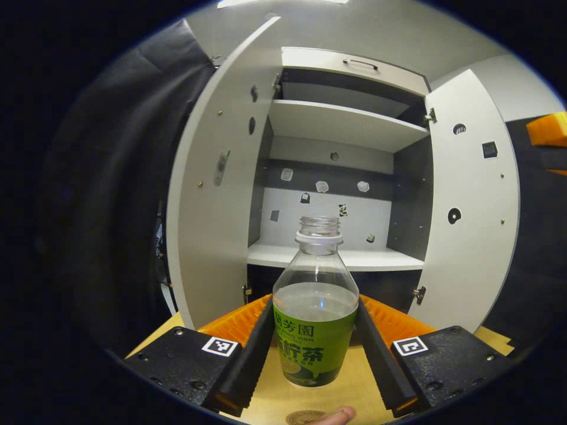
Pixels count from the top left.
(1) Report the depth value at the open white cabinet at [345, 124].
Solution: Around 18.8 inches.
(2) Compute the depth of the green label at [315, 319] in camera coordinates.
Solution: 3.7 inches from the camera.
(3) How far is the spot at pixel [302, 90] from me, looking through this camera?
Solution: 20.5 inches or so.
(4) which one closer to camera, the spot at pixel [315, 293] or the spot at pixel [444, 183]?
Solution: The spot at pixel [315, 293] is in front.
